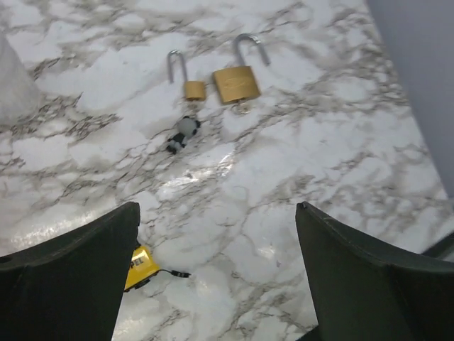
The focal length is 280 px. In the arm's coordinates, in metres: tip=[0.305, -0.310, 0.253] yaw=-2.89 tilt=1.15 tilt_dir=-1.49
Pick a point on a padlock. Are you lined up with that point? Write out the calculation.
Padlock: at (235, 82)
Going straight down, the gripper lands at: (158, 229)
Gap right in the image ~ 0.097 m
Gap up in the image ~ 0.221 m
Image right, in the arm's axes = (cos(yaw), sin(yaw)) = (cos(-2.89), sin(-2.89)) = (-0.969, -0.249)
Image up, in the arm's axes = (-sin(yaw), cos(yaw)) = (0.249, -0.969)
Move = gap right * image right + gap up * image up = 0.097 * (-0.969, -0.249) + 0.221 * (0.249, -0.969) = (-0.039, -0.238) m
Target = tip + move = (0.305, -0.310) + (-0.039, -0.238) = (0.266, -0.548) m
Distance to move = sqrt((-0.039)**2 + (-0.238)**2) = 0.241 m
Lined up (within 0.02 m)? 0.241 >= 0.02, so no
